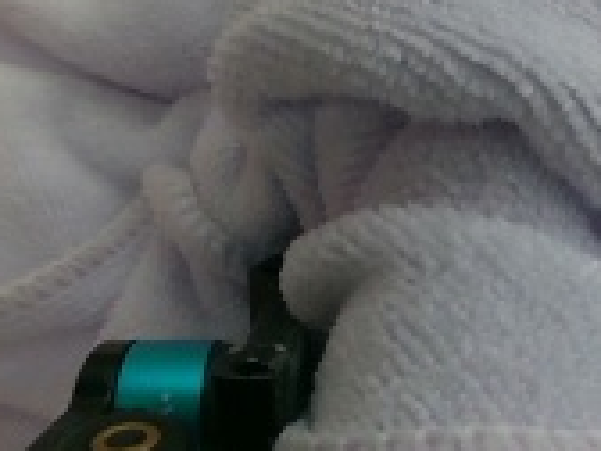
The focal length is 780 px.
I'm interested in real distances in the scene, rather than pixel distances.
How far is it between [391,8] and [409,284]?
2.8cm

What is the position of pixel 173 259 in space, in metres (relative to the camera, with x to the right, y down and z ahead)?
(-0.020, 0.006, 0.127)

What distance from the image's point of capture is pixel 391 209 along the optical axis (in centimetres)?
8.1

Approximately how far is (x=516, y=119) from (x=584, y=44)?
0.033ft

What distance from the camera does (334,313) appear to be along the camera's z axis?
0.283ft

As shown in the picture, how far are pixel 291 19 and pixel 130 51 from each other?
93 millimetres

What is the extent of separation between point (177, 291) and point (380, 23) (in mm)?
60

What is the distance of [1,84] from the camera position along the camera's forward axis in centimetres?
17.6

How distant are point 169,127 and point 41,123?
2.9 cm

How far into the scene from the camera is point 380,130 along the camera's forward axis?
8.6 centimetres

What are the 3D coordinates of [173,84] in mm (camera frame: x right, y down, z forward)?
(-26, -29, 168)

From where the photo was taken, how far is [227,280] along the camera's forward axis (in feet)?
0.37

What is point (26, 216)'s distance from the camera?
16.1 centimetres

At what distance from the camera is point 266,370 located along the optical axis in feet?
0.27

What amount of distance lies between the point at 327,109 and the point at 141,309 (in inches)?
2.11

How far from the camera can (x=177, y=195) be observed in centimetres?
12.3

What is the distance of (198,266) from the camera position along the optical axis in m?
0.12

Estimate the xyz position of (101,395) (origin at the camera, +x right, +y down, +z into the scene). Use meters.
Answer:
(-0.021, 0.019, 0.087)
